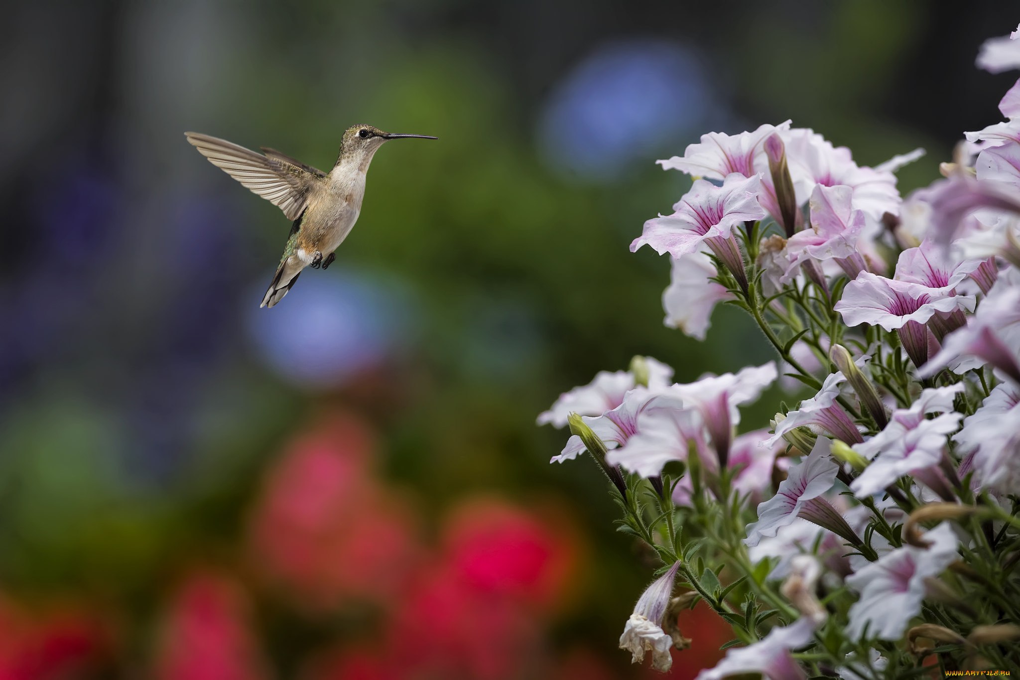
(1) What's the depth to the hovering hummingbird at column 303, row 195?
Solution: 597 mm, roughly.
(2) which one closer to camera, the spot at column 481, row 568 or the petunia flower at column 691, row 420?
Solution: That's the petunia flower at column 691, row 420.
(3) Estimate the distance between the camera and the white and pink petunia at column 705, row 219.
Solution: About 462 mm.
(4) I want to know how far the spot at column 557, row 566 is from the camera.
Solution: Its depth is about 891 mm.
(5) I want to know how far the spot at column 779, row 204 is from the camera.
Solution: 477 mm or so.
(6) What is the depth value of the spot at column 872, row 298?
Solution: 440 mm.
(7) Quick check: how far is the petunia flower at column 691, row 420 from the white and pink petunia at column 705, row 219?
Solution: The distance is about 65 mm.
